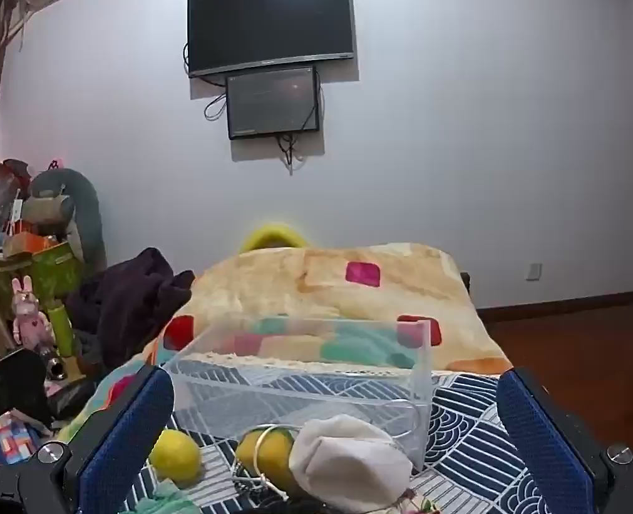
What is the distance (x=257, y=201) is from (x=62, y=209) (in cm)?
96.0

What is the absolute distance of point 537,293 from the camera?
5.783 feet

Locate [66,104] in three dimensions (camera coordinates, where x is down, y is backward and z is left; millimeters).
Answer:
(-803, -1611, 1322)

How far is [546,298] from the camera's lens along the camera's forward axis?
5.804ft

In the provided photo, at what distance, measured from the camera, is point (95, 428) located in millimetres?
75

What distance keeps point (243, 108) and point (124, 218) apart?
0.812m

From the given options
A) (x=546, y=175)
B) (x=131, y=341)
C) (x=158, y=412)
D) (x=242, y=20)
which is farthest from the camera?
(x=546, y=175)

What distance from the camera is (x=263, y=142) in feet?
5.378

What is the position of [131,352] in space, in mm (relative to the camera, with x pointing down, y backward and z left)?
(225, -827, 442)

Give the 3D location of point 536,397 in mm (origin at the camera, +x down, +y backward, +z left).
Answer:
(37, -86, -59)

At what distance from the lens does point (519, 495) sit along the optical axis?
233mm

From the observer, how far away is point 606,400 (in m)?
1.069

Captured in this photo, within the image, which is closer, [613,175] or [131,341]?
[131,341]

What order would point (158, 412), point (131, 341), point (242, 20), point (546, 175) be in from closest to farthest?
point (158, 412)
point (131, 341)
point (242, 20)
point (546, 175)

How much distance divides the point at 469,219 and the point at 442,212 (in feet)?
0.458

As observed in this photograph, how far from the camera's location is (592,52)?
138.6 cm

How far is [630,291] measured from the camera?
171.8 centimetres

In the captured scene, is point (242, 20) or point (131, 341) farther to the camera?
point (242, 20)

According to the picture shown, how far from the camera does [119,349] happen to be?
32.69 inches

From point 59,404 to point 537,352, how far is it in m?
1.744

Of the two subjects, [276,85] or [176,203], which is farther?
[176,203]

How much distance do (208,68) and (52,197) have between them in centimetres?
98.1

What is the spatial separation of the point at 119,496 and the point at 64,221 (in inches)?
75.85
